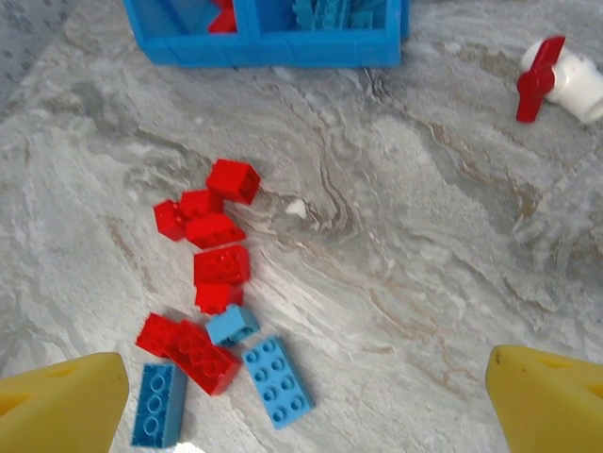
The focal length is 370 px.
Cropping steadily from the left border, which object starts losing pixels first: the light blue lego at <157, 420> or the blue brick at <285, 396>?
Answer: the light blue lego
Suppose someone mistakenly exchanged the positions of the light blue lego at <157, 420> and the blue brick at <285, 396>. Would the light blue lego at <157, 420> end up on the right or left of the blue brick at <285, 396> from this camera's view?
Answer: right
